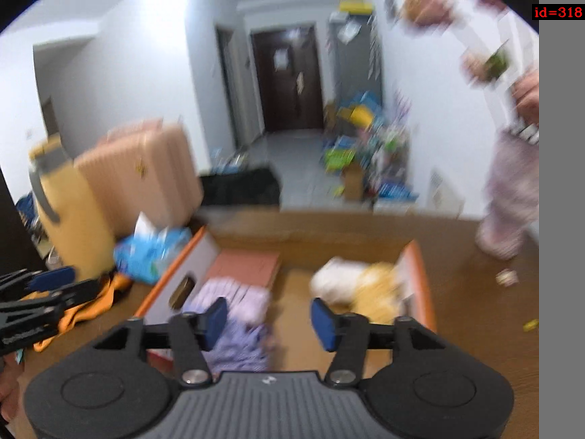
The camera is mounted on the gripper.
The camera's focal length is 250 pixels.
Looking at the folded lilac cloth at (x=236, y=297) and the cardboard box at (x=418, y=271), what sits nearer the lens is the cardboard box.
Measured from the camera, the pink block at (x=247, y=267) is 0.38 meters away.
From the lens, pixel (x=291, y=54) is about 3.45 meters away.
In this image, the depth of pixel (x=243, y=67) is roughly 3.41 meters.
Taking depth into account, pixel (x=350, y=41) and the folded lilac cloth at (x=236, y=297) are 2.88 meters apart.
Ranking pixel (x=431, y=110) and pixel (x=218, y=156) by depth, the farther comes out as pixel (x=218, y=156).
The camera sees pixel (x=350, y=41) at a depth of 1.92 meters.
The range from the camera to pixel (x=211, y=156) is 2.75 meters.
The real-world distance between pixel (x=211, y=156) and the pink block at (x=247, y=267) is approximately 2.68 meters.
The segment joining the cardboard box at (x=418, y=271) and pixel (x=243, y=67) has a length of 4.37 meters.
